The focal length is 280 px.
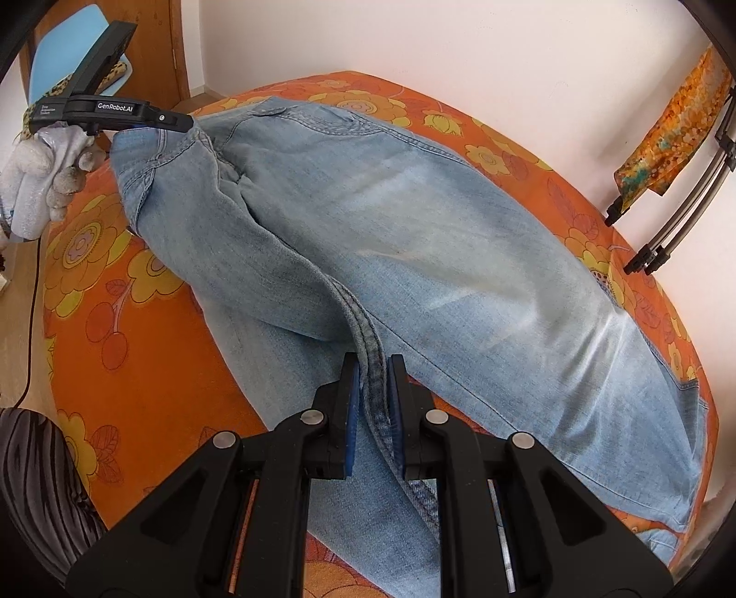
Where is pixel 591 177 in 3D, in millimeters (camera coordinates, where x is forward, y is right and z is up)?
(300, 330, 169)

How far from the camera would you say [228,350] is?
149mm

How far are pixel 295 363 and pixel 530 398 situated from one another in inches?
6.04

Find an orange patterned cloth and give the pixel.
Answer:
[676,111]

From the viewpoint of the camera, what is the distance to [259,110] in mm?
276

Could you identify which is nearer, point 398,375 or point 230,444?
point 230,444

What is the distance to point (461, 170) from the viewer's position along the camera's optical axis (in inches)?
10.53

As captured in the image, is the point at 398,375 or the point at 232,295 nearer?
the point at 398,375

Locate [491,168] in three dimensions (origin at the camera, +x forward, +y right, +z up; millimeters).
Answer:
(317, 157, 158)

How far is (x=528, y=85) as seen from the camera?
0.285 m

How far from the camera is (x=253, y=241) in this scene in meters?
0.158

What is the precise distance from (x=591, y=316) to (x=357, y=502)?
8.45 inches

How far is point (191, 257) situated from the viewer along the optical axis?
0.523 ft

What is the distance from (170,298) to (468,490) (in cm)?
20.0

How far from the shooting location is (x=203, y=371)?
0.144m

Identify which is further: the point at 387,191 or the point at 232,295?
the point at 387,191

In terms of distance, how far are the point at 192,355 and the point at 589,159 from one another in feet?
1.661

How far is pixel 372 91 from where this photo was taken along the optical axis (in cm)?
41.5
